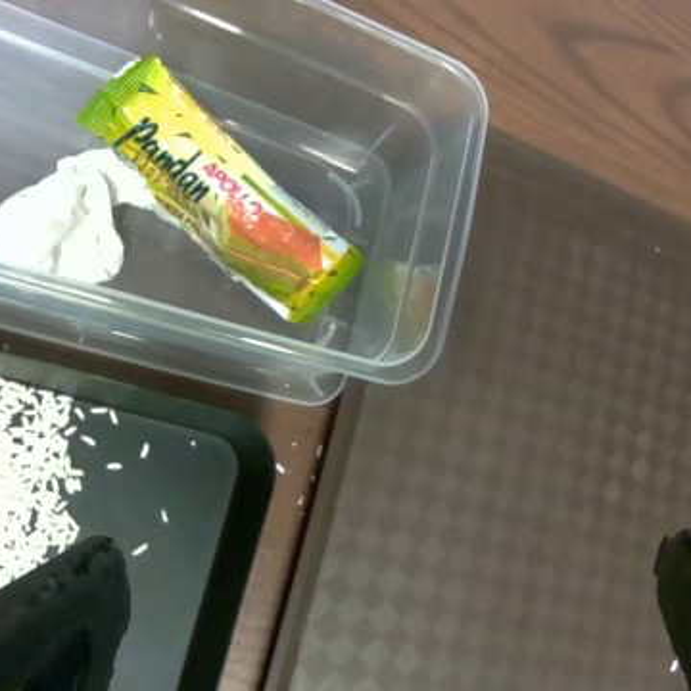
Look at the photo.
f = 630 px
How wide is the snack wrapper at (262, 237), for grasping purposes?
0.043 meters
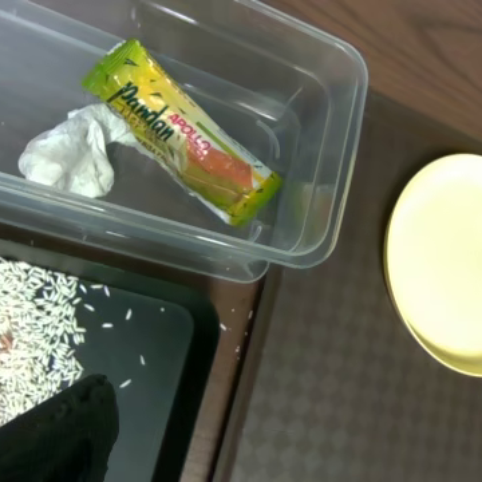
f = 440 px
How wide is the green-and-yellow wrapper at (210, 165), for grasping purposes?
0.043 meters
